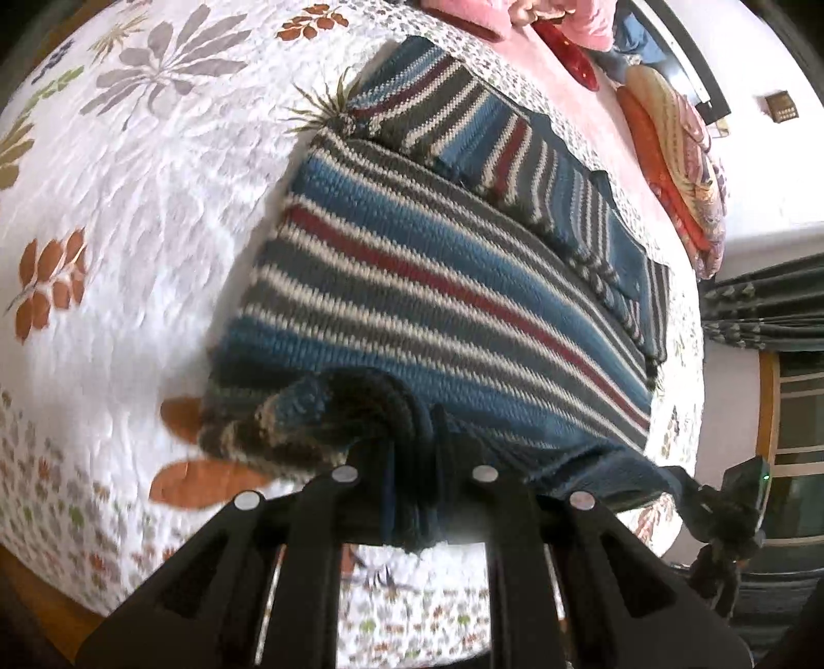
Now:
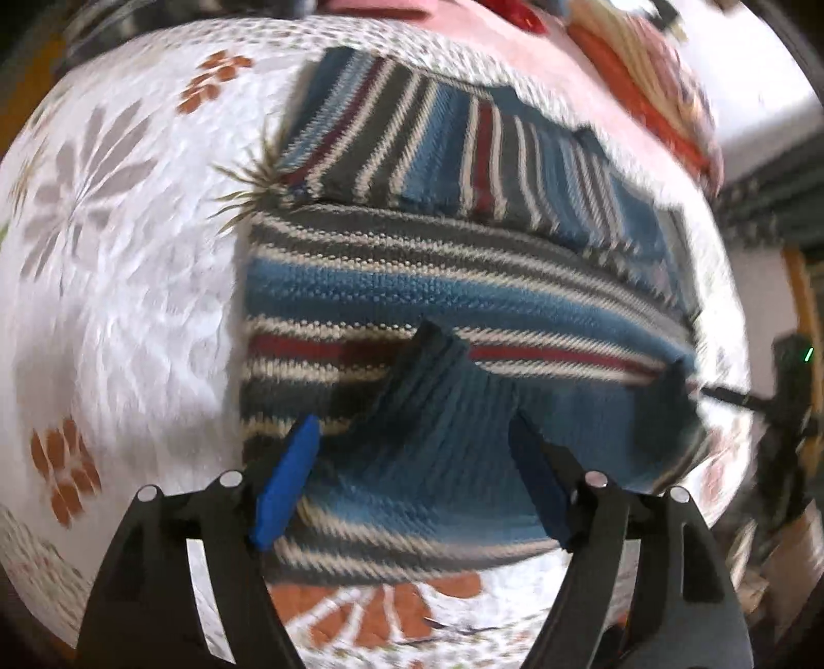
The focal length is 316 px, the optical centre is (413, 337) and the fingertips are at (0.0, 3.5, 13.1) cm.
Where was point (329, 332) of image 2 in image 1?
[351, 231]
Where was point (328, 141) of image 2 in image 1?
[394, 101]
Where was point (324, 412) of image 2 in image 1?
[326, 288]
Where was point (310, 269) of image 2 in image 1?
[351, 181]
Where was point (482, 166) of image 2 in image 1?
[505, 163]
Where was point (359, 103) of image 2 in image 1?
[424, 84]
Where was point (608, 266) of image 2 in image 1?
[589, 281]
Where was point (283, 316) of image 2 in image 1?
[320, 203]
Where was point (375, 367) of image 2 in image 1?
[379, 270]
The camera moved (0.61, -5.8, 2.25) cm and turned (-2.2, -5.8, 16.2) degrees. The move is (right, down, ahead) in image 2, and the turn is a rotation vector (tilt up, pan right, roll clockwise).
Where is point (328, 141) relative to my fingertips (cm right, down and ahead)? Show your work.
In image 1: (394, 101)
Lens distortion: too large to triangulate
Depth ~ 17.0 cm
Right of the camera ~ -5.5 cm
Down from the camera ~ -12.6 cm
Offset = (right, down, depth) - fingertips = (-5.5, -12.6, 17.0) - (0.0, 3.5, 13.1) = (-5.5, -16.1, 3.9) cm
Between the fingers? no
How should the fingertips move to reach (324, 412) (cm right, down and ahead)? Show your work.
In image 1: (326, 288)
Lens distortion: small
Corrected for the turn = (326, 288) rotated by (2.2, 5.8, -16.2) degrees = (347, 298)
Disparity in y = 298 - 412 = -114 px
Pixels from centre = 298 - 337 = -39 px
Depth = (focal length * move down - pixels from centre * move ahead) / disparity = (316 * (-5.8) - (-39) * 2.25) / (-114) = (-1832.8 - (-87.75)) / (-114) = -1745.05 / (-114) = 15.3 cm
Right of the camera ~ -4.5 cm
Down from the camera ~ 3.8 cm
Offset = (right, down, depth) - fingertips = (-4.5, 3.8, 15.3) - (0.0, 3.5, 13.1) = (-4.5, 0.3, 2.2) cm
Between the fingers? no
